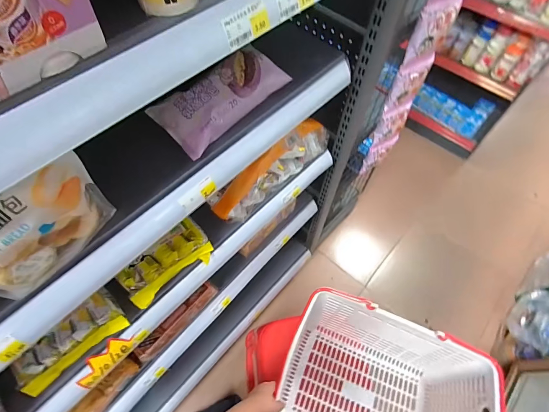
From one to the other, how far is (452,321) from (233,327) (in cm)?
95.6

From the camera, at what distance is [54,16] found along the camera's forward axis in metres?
0.226

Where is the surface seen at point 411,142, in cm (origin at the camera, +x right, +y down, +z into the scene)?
(86.9, -39.7, 200.9)

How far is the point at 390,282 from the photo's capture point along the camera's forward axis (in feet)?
5.072

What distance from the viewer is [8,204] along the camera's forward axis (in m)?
0.274

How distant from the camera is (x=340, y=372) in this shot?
0.842m

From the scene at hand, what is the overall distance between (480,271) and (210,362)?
1386 millimetres

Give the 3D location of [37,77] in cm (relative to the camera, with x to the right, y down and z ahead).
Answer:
(-17.7, -9.6, 24.2)

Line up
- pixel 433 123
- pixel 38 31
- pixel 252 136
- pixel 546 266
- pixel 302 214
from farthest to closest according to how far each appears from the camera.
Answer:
pixel 433 123 > pixel 546 266 > pixel 302 214 > pixel 252 136 > pixel 38 31

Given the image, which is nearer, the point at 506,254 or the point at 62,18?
the point at 62,18

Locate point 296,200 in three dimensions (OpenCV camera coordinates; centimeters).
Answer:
(7.0, -1.5, 99.7)

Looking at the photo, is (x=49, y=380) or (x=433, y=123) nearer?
(x=49, y=380)

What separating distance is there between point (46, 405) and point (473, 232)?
1.870 metres

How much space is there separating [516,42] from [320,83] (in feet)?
4.442

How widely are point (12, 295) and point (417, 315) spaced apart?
1484 millimetres

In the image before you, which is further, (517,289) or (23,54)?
(517,289)

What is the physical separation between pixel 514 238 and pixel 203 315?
5.239 ft

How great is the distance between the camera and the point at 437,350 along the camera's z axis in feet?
2.420

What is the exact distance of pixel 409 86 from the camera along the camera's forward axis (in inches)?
31.42

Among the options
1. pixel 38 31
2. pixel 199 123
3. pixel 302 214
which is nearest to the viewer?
pixel 38 31

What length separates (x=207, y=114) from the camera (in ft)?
1.469

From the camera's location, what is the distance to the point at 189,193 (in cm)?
45.7

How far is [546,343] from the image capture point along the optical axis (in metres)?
1.116
